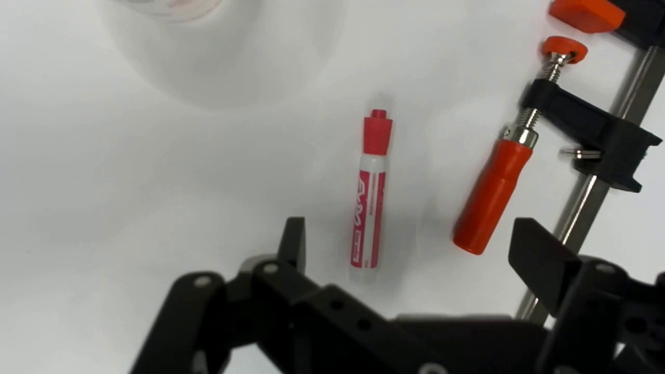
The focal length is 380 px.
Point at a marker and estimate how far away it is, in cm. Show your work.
Location: (377, 128)
Edge pixels: (361, 282), (379, 109)
Size in pixels = sqrt((379 - 361)**2 + (282 - 109)**2) = 174 px
Actual size ~ 12.0 cm
Depth = focal length * actual size / size in pixels = 380 * 12.0 / 174 = 26.2 cm
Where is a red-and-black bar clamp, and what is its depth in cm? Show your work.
Location: (615, 142)
Edge pixels: (521, 103), (638, 164)
Size in pixels = sqrt((638 - 521)**2 + (164 - 103)**2) = 132 px
Actual size ~ 9.7 cm
Depth = focal length * actual size / size in pixels = 380 * 9.7 / 132 = 27.9 cm
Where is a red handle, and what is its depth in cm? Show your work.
Location: (497, 182)
Edge pixels: (464, 249), (517, 142)
Size in pixels = sqrt((517 - 464)**2 + (249 - 142)**2) = 119 px
Actual size ~ 8.1 cm
Depth = focal length * actual size / size in pixels = 380 * 8.1 / 119 = 25.9 cm
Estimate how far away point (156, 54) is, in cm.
22.3
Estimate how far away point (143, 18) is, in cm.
21.9
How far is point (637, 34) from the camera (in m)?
0.265
